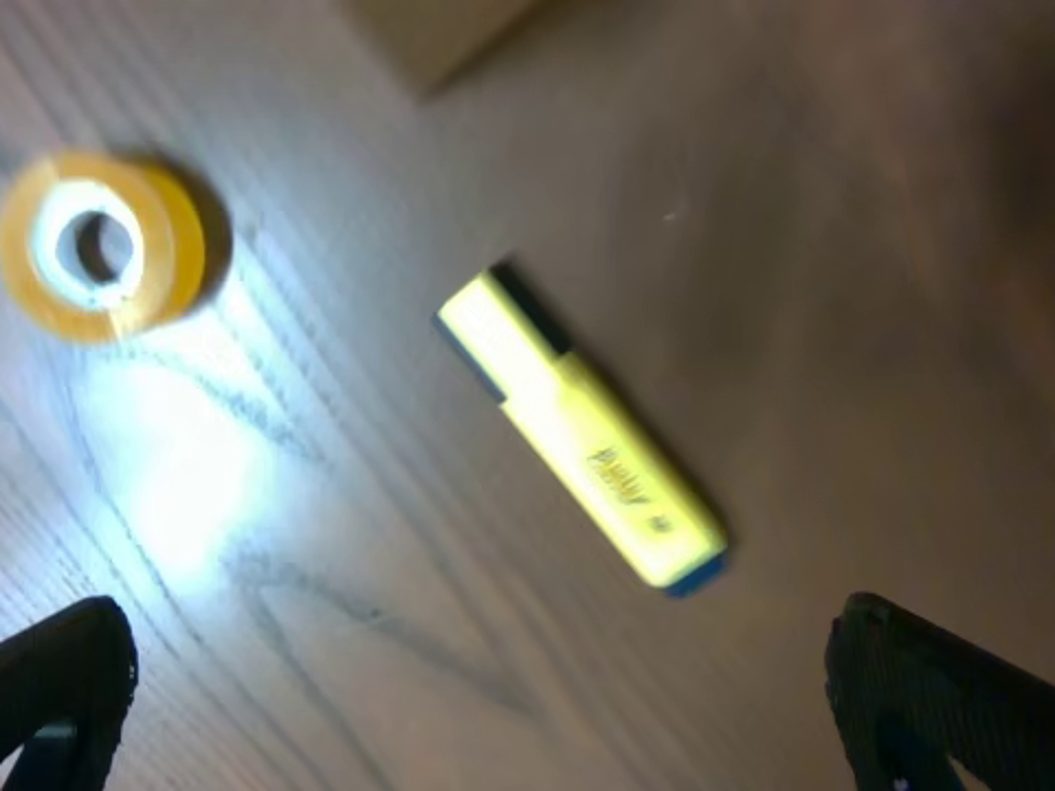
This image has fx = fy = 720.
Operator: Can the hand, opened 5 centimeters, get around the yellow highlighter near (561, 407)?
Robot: Yes
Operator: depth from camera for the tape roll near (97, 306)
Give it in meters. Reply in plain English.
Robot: The camera sees the tape roll near (97, 306) at a depth of 0.209 meters.
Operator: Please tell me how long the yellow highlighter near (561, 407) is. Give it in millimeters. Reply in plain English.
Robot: Judging from the image, the yellow highlighter near (561, 407) is about 116 millimeters long.
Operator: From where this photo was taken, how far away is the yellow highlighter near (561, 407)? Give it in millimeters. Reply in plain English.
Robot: The depth of the yellow highlighter near (561, 407) is 207 millimeters.
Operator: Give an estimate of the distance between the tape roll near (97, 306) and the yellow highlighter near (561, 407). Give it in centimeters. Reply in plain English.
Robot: A string stretched from the tape roll near (97, 306) to the yellow highlighter near (561, 407) would measure 13.9 centimeters.
